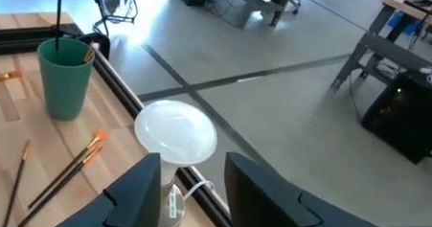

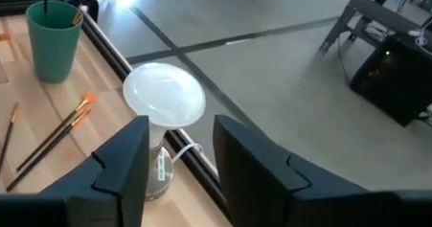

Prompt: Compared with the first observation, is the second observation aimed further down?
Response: yes

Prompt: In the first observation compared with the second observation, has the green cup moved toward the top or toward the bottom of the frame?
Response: toward the bottom

